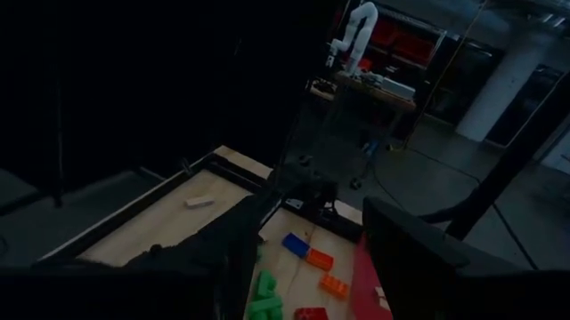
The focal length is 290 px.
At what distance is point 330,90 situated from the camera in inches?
117.15

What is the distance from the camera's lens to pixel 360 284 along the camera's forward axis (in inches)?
28.11

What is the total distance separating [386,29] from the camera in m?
3.734

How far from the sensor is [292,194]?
51.1 cm

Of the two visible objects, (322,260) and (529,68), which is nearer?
(322,260)

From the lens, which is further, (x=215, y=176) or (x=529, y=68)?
(x=529, y=68)

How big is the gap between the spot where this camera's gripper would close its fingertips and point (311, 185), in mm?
434

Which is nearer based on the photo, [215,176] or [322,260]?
[322,260]

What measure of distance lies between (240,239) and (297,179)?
1.469ft

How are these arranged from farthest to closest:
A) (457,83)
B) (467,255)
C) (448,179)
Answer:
(457,83) → (448,179) → (467,255)

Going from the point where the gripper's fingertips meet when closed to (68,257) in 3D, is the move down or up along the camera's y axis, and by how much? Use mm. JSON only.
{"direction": "down", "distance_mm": 156}

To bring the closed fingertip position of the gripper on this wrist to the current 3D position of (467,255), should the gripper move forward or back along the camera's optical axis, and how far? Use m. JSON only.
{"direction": "back", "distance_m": 0.046}

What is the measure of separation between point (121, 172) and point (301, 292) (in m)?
1.887

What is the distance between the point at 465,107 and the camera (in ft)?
17.197

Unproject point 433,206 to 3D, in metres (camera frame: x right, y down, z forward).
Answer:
(1.684, 0.507, 3.298)

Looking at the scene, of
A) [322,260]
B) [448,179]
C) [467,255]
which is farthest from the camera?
[448,179]

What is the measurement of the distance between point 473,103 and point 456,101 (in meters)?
0.280

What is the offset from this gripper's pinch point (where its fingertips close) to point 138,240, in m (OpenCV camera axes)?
(-0.327, 0.148, 0.503)

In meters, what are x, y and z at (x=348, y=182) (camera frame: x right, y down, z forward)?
(0.660, 0.214, 3.085)

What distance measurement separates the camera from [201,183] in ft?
2.787

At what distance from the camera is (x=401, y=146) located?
473.0 cm

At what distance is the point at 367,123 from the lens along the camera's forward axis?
3.453 m

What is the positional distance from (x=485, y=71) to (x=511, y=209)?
2463mm

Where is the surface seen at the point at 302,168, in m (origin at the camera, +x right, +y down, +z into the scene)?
(0.031, 0.011, 0.577)

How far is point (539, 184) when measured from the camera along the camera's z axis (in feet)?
16.789

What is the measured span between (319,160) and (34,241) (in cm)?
253.8

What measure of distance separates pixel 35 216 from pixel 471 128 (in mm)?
6197
